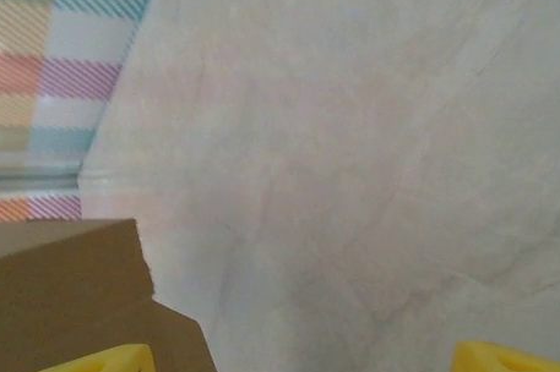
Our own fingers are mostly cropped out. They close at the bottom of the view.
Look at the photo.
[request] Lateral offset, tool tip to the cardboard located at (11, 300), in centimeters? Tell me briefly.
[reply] Looks like 10.2 cm left.
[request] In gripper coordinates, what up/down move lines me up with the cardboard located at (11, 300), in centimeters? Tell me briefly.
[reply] It's 3.9 cm down in the gripper's frame.
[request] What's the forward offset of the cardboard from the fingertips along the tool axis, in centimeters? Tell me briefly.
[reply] 6.6 cm forward.
